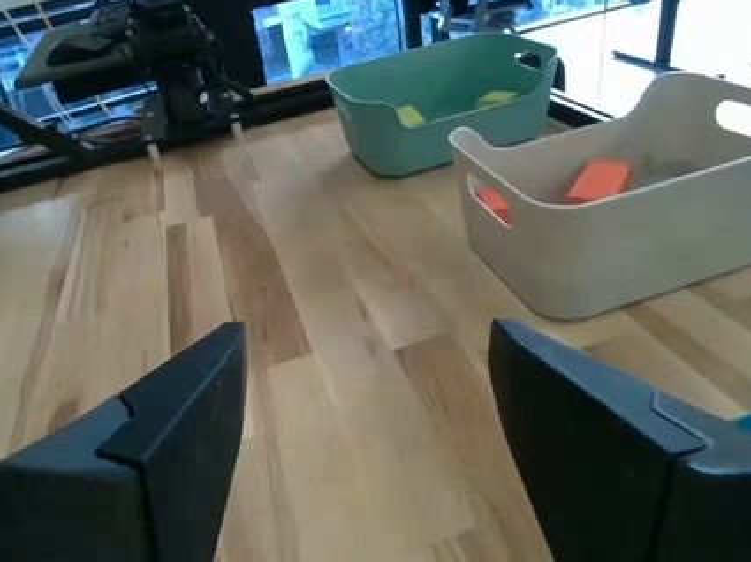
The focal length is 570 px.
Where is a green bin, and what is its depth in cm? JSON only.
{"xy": [437, 76], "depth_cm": 63.3}
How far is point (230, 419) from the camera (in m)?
0.092
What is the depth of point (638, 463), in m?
0.063
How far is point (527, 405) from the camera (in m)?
0.089
